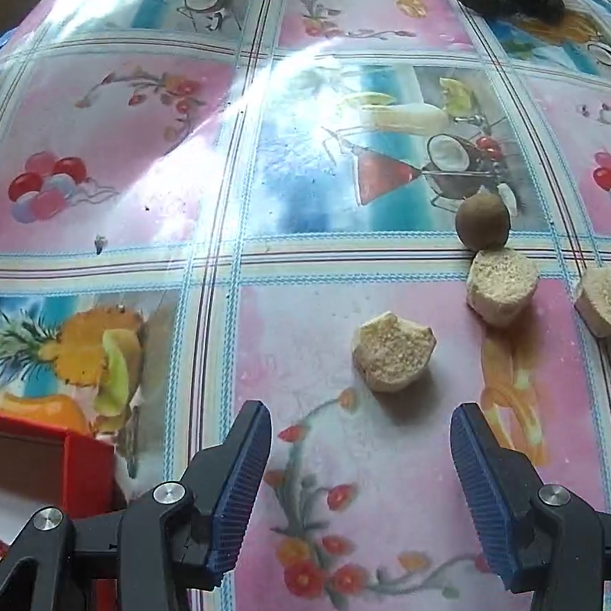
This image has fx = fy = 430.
Sorting by position in the frame with the lowest in the image listed first, which of the pale cut chunk or the brown round fruit located at (x=482, y=219) comes first?
=> The pale cut chunk
If the photo is rotated 90 degrees clockwise, which ends up farther right: the brown round fruit located at (x=482, y=219) or the pale cut chunk?
=> The brown round fruit
